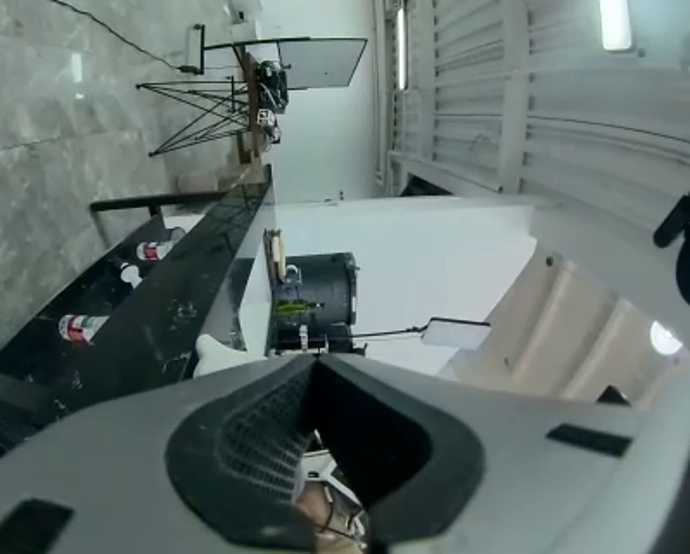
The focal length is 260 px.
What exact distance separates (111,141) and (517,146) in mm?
3106

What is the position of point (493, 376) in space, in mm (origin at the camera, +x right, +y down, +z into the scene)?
(4246, 2933, 7118)

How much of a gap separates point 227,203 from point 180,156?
1.60 m

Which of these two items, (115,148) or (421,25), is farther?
(421,25)

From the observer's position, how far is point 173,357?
0.819 feet

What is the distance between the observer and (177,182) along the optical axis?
1.71m

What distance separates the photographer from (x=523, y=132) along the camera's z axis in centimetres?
195.8

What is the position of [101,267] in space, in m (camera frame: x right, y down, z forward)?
(-0.746, 0.003, 0.612)

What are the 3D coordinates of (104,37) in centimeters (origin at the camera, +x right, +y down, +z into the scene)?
(-126.0, -122.2, 66.4)

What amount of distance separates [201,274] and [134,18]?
6.496 ft

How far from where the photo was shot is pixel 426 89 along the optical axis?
3249mm

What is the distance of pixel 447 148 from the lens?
131.64 inches

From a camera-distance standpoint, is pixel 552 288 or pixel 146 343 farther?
pixel 552 288

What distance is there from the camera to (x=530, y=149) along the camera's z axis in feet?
6.54

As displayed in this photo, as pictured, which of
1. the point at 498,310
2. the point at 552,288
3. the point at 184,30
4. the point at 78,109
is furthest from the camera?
the point at 498,310

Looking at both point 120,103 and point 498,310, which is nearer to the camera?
point 120,103

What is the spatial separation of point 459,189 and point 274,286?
2532 mm

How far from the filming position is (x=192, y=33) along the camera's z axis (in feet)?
5.51

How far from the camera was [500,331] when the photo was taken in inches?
285.93

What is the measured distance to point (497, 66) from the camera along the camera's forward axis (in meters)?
2.02

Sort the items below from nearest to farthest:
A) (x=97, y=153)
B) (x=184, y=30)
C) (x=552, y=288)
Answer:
(x=97, y=153) → (x=184, y=30) → (x=552, y=288)

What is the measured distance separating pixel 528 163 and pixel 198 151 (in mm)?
3165

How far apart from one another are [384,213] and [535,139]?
1644mm
